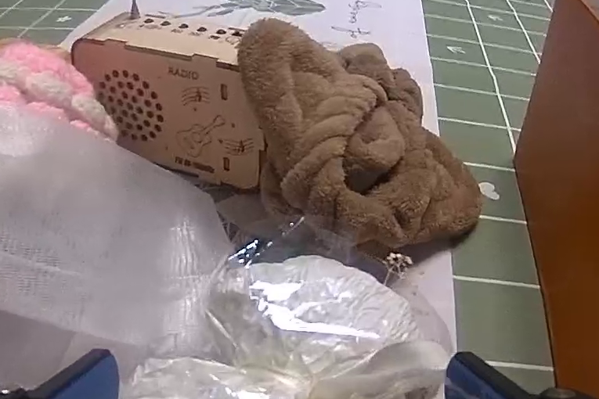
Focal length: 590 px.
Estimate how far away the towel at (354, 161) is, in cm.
25.0
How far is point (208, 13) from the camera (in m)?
0.487
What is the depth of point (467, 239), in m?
0.279
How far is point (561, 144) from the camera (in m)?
0.250
